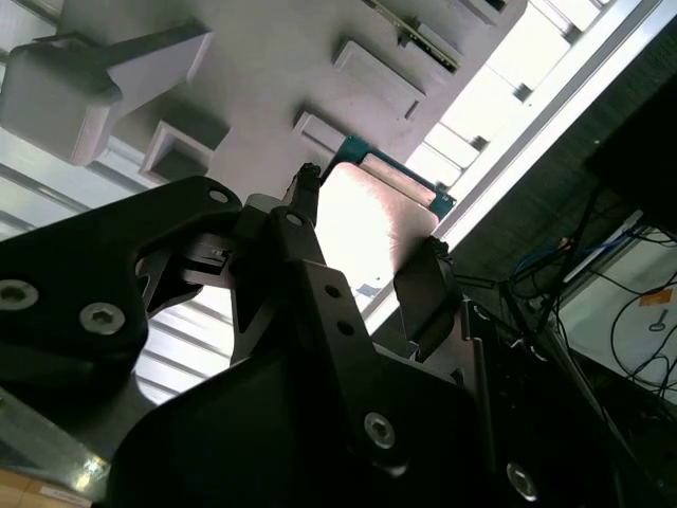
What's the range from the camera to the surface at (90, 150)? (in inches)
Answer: 5.4 in
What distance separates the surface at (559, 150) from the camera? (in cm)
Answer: 112.1 cm
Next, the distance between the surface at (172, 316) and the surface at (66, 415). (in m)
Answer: 0.332 m
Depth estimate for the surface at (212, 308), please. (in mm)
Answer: 364 mm
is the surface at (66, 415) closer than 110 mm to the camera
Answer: Yes
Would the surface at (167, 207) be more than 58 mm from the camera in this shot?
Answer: Yes
